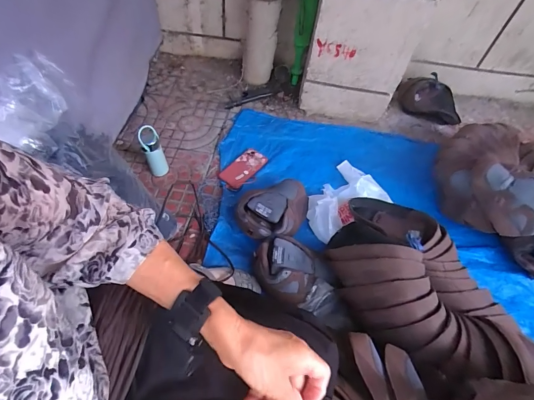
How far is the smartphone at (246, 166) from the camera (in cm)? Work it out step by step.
Edge pixels: (226, 185), (262, 154)
True span across the view ≈ 15.4 cm
Span in pixels = √((262 - 226)² + (185 - 154)²) = 48 px
Focal length ≈ 310 px
Depth = focal length × true span / span in pixels = 310 × 15.4 / 48 = 99.5 cm
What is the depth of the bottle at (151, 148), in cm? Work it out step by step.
Edge pixels: (143, 125), (163, 176)
True span across the view ≈ 16.6 cm
Span in pixels = √((163 - 143)² + (176 - 125)²) = 55 px
Depth = focal length × true span / span in pixels = 310 × 16.6 / 55 = 93.6 cm
